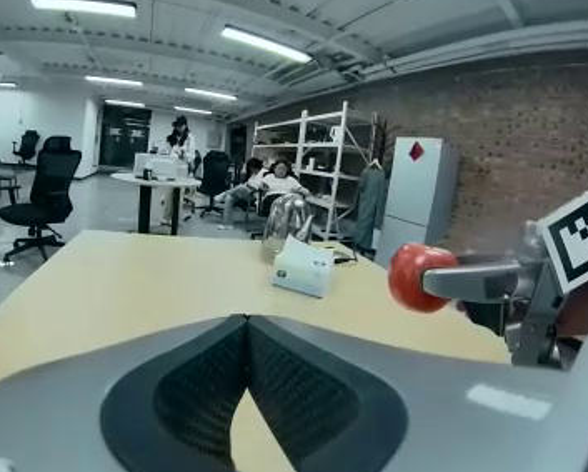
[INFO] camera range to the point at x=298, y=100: 472 cm
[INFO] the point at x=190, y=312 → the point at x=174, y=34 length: 402 cm
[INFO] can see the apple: Y
